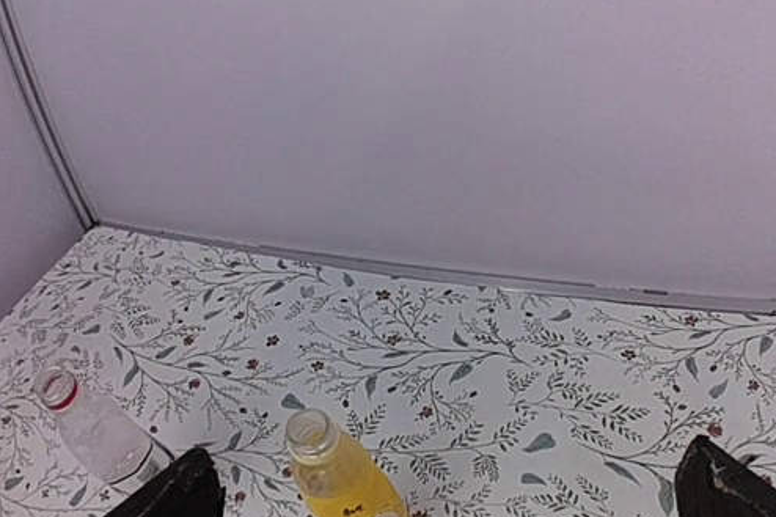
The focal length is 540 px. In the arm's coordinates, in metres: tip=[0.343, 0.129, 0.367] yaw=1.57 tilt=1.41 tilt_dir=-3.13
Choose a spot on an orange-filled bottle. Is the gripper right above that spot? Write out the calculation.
Orange-filled bottle: at (355, 506)
Going straight down, the gripper lands: below the picture
Gap right in the picture ≈ -0.073 m
Gap up in the picture ≈ 0.084 m
Picture right, in the arm's axes = (cos(yaw), sin(yaw)) = (cos(1.57), sin(1.57)) = (0.001, 1.000)
Picture up, in the arm's axes = (-sin(yaw), cos(yaw)) = (-1.000, 0.001)
Move = gap right × picture right + gap up × picture up = -0.073 × (0.001, 1.000) + 0.084 × (-1.000, 0.001) = (-0.084, -0.073) m
Target = tip + move = (0.343, 0.129) + (-0.084, -0.073) = (0.259, 0.056) m
Length of the move = √((-0.084)² + (-0.073)²) = 0.111 m
Lined up (within 0.02 m)? 0.111 ≥ 0.02, so no
